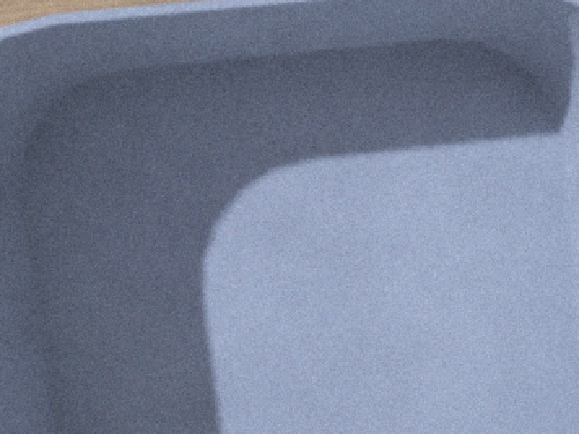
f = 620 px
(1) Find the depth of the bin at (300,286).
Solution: 272 millimeters
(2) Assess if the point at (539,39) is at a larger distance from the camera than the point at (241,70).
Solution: no
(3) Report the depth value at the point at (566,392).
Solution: 270 millimeters
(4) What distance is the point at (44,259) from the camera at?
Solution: 275 millimeters
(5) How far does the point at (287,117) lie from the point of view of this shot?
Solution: 269 millimeters
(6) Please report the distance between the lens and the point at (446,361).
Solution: 271 millimeters
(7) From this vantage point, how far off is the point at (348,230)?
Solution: 270 millimeters
